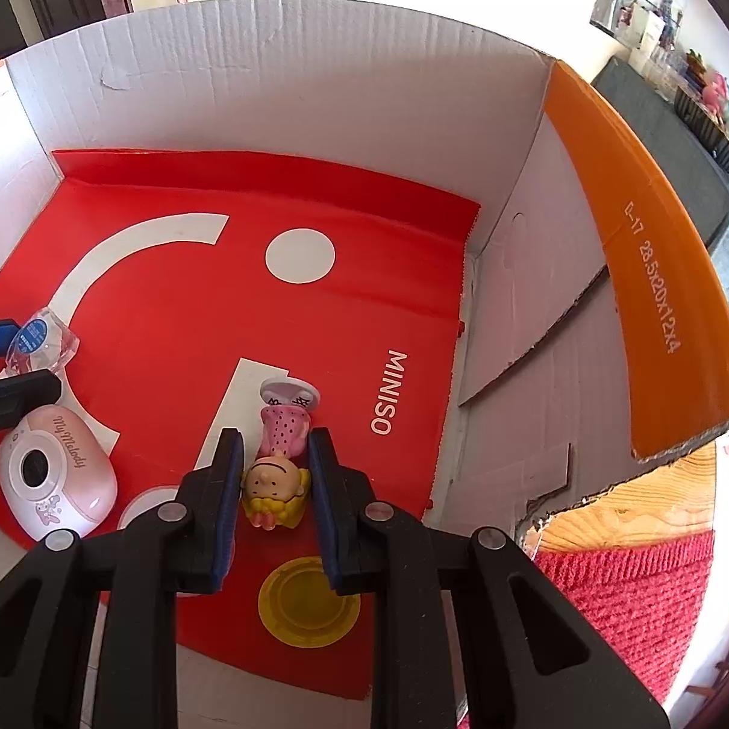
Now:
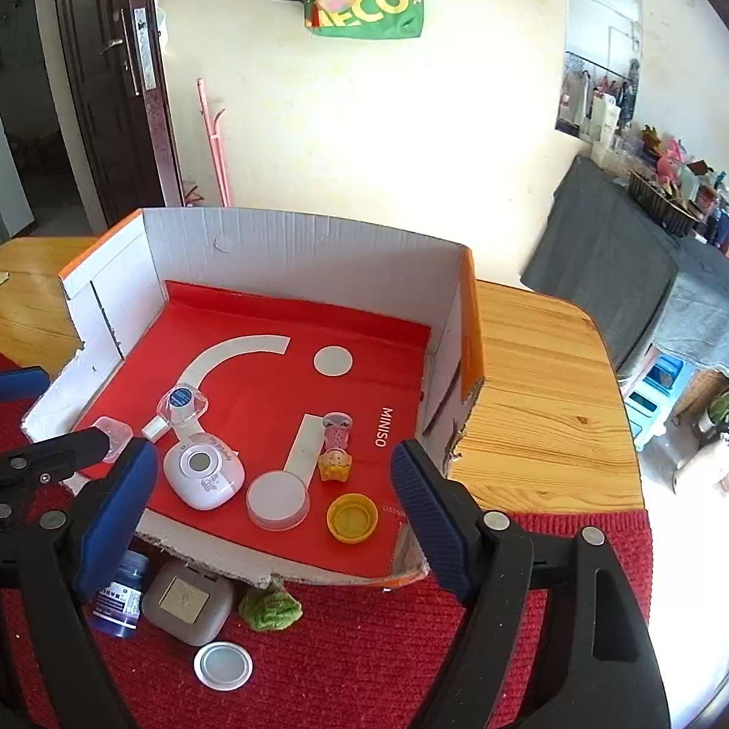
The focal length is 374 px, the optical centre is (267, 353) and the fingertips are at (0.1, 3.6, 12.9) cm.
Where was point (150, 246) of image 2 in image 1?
[23, 106]
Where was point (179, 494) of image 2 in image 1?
[20, 517]
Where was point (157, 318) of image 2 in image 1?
[45, 206]
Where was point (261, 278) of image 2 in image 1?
[181, 123]
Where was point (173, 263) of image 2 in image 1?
[56, 123]
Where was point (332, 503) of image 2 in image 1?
[275, 566]
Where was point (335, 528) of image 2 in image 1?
[276, 612]
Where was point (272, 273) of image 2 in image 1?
[195, 111]
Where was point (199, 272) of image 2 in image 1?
[92, 128]
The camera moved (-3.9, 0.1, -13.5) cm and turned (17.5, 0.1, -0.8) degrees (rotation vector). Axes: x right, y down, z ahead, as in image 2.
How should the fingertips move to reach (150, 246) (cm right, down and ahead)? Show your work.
Match in image 1: (23, 106)
Lens distortion: too large to triangulate
Depth ≈ 33.2 cm
Right of the camera ≈ -11.1 cm
Down from the camera ≈ -10.1 cm
Offset = (right, down, depth) - fingertips = (-11.1, -10.1, 33.2) - (0.1, 3.6, 12.9) = (-11.2, -13.7, 20.3) cm
If I closed now, would that point be between the fingertips? no
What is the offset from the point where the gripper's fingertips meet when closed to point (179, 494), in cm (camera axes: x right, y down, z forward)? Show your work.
Match in image 1: (20, 517)
Lens distortion: too large to triangulate
Depth ≈ 22.6 cm
Right of the camera ≈ -5.7 cm
Down from the camera ≈ 9.2 cm
Offset = (right, down, depth) - fingertips = (-5.7, 9.2, 22.6) - (0.1, 3.6, 12.9) = (-5.8, 5.6, 9.7) cm
If I closed now, would that point be between the fingertips? no
